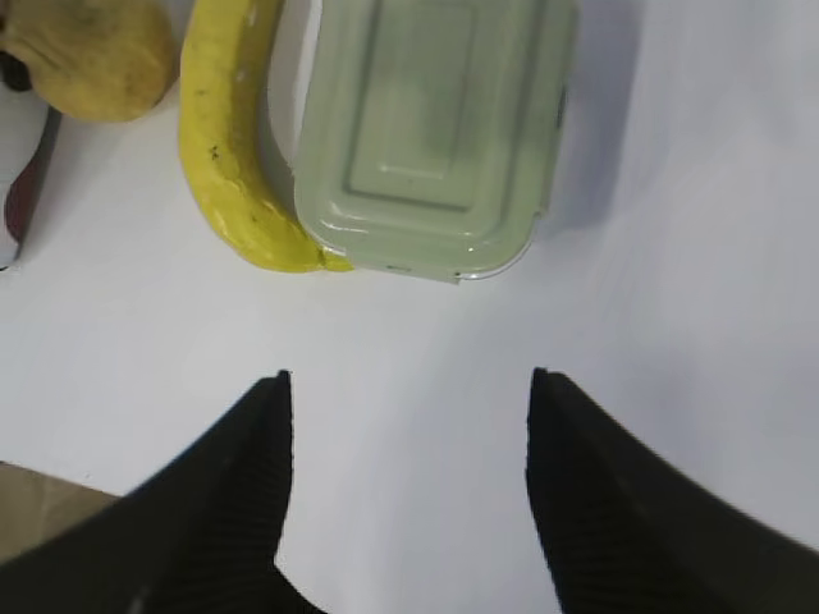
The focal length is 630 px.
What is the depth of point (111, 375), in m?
0.339
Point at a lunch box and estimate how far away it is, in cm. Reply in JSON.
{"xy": [435, 128], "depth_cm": 24.9}
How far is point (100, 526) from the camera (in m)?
0.071
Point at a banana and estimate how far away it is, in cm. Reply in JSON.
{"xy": [237, 168], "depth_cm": 29.3}
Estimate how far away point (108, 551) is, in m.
0.066
